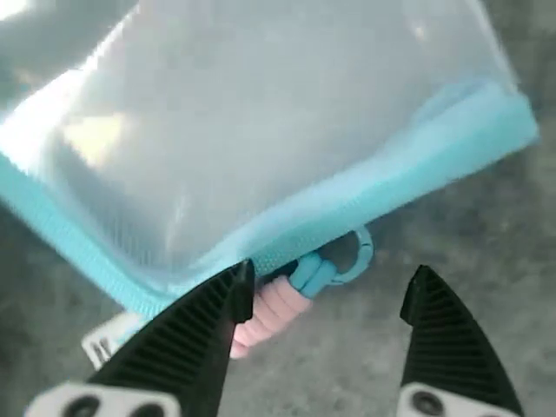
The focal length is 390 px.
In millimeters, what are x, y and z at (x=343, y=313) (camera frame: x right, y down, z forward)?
(20, 36, 135)

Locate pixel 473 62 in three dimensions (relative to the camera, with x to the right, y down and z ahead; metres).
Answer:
(0.054, -0.042, 0.113)

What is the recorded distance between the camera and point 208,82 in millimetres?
118

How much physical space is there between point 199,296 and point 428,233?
74mm

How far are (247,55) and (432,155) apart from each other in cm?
6.2

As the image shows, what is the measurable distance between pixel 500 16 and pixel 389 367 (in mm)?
117

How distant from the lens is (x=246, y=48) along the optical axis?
11.5 centimetres

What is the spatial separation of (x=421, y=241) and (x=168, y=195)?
84mm

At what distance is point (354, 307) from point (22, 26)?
0.445ft

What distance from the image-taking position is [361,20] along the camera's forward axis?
112 mm

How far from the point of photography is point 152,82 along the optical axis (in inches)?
4.66

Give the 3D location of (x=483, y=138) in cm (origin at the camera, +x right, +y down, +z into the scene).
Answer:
(5.6, -2.0, 11.3)

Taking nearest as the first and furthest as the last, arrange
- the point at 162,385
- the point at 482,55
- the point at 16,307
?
the point at 162,385 → the point at 482,55 → the point at 16,307

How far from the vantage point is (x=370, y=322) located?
136 millimetres

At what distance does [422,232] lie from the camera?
0.414 feet

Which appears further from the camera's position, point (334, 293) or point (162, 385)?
point (334, 293)

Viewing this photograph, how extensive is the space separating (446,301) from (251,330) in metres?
0.07

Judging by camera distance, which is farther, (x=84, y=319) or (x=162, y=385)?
(x=84, y=319)

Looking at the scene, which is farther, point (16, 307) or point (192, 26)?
point (16, 307)

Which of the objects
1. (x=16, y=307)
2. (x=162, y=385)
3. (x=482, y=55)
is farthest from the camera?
(x=16, y=307)

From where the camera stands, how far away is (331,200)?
0.12 meters

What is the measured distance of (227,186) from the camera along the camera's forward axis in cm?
12.6

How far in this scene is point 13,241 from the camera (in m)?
0.13
